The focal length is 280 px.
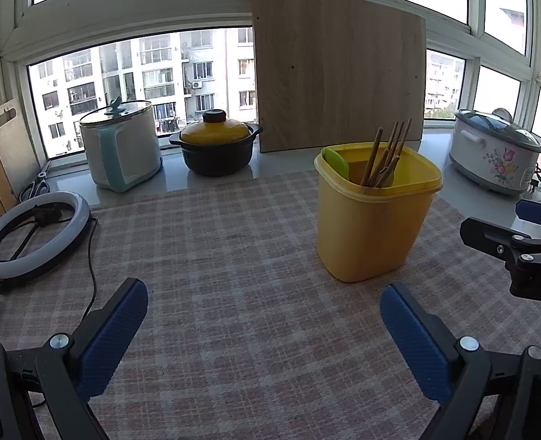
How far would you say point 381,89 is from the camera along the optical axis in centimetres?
68.8

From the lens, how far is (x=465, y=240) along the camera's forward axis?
15.1 centimetres

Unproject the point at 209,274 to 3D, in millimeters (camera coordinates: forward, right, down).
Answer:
(352, -78, 71)

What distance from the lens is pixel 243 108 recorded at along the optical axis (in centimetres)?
74.1

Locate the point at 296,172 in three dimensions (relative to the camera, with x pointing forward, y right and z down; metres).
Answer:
(0.596, 0.057, -0.102)

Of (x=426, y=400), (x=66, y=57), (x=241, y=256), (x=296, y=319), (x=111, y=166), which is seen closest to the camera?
(x=426, y=400)

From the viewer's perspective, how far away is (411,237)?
1.036ft

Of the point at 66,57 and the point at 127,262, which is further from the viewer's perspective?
the point at 66,57

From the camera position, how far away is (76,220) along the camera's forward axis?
37.9cm

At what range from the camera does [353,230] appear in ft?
0.942

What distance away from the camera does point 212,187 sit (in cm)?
53.2

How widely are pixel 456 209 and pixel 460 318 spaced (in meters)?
0.266

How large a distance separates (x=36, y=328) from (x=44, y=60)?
646 mm

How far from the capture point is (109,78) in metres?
0.571

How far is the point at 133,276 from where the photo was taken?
340 mm

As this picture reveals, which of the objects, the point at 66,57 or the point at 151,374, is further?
the point at 66,57

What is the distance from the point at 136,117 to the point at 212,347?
43.6 cm

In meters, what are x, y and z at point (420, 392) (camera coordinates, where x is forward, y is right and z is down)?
(0.214, 0.151, 0.175)

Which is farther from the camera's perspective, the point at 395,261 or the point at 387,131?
the point at 387,131

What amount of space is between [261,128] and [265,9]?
0.287 m

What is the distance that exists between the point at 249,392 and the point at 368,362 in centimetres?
12.3

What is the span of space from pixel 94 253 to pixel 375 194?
392mm

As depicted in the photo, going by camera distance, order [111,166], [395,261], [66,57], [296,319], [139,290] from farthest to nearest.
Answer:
[66,57]
[111,166]
[395,261]
[296,319]
[139,290]
